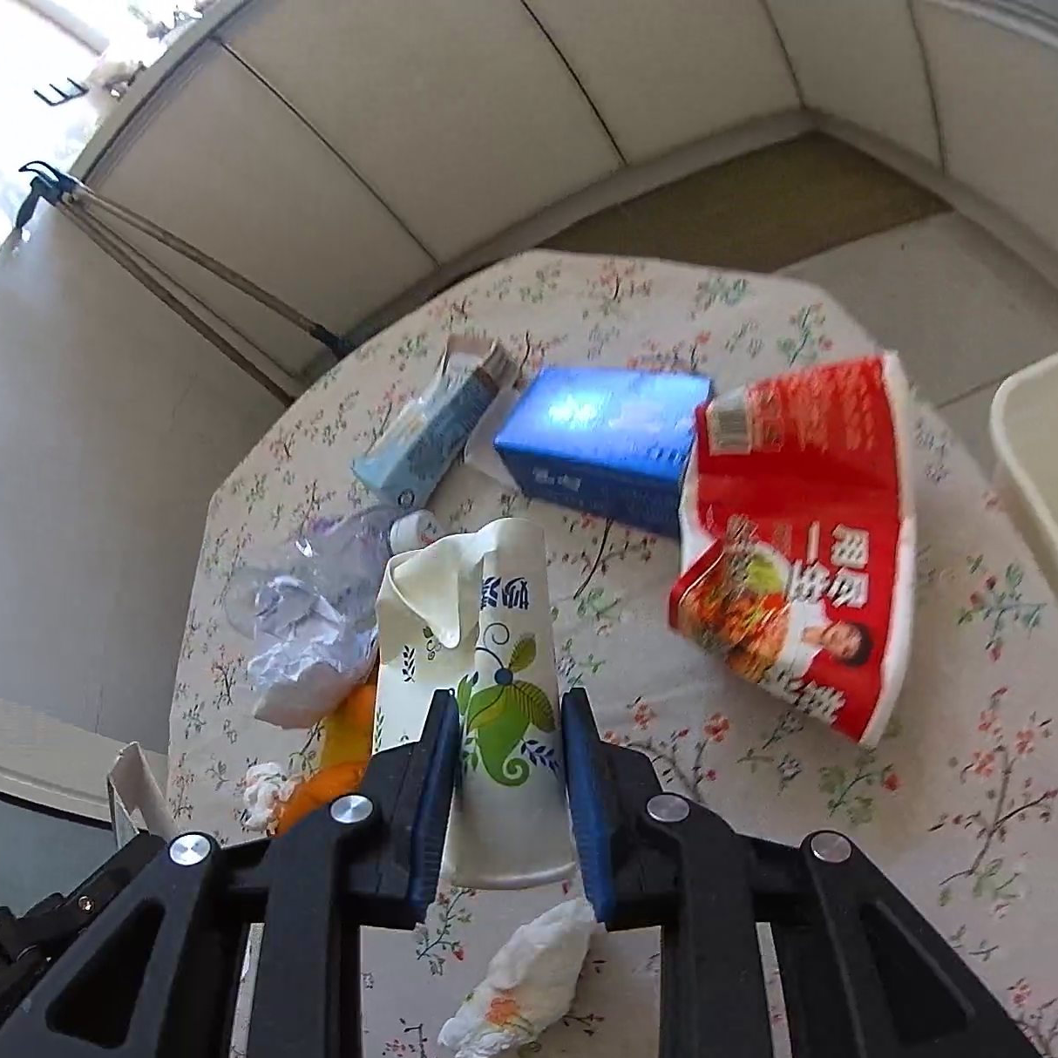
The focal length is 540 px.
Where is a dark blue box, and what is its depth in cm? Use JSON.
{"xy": [600, 442], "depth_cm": 23.1}
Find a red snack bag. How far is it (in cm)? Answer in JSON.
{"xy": [798, 525], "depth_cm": 17.8}
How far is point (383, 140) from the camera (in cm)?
64.6
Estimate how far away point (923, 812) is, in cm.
13.7
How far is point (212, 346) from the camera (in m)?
0.811
